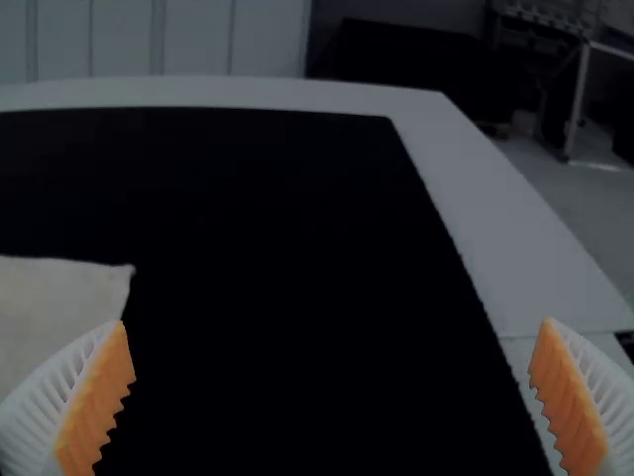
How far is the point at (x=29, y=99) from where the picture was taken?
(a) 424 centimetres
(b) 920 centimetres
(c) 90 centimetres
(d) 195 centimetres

c

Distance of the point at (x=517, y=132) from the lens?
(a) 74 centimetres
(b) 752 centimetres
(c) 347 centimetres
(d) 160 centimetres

c

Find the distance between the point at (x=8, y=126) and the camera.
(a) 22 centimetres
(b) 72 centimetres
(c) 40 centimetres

b

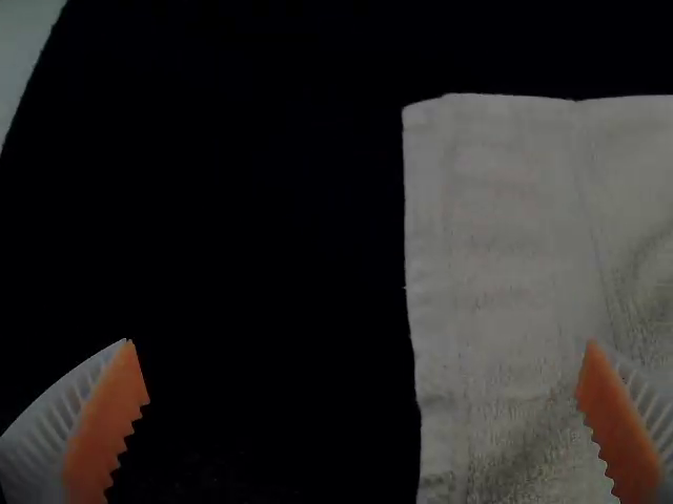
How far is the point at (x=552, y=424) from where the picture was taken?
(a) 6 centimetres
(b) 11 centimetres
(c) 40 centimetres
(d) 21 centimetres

d

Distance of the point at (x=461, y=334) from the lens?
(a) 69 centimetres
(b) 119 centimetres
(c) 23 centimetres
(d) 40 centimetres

c

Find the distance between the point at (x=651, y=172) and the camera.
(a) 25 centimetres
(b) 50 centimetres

a

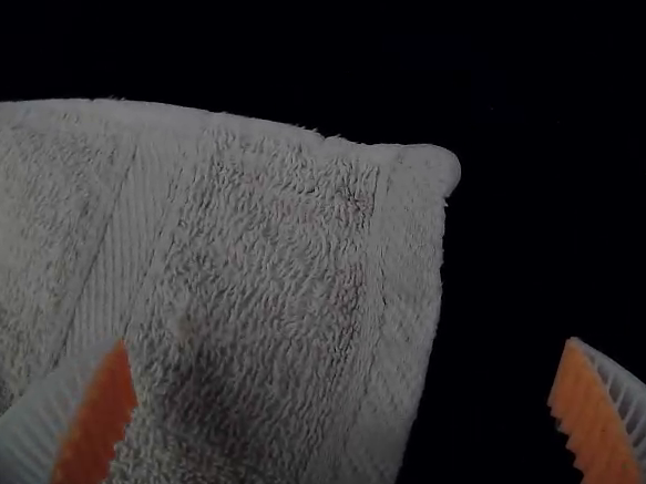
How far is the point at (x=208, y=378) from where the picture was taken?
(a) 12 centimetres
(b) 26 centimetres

a

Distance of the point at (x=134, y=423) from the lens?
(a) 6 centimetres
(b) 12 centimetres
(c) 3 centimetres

b

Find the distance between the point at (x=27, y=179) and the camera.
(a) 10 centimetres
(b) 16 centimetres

b

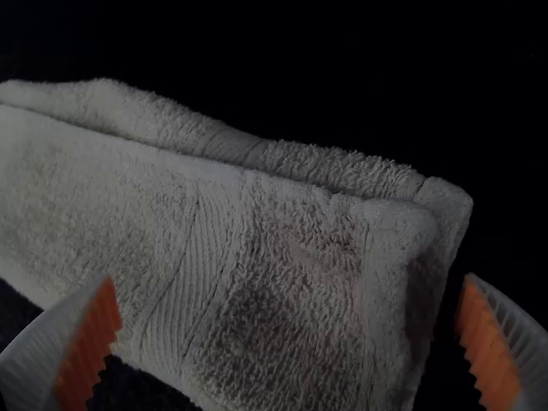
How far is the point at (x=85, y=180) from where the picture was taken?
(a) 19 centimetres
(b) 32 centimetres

a

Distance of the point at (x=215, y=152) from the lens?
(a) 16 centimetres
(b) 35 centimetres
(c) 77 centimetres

a

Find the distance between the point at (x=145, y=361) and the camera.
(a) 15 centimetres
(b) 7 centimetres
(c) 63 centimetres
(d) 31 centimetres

a

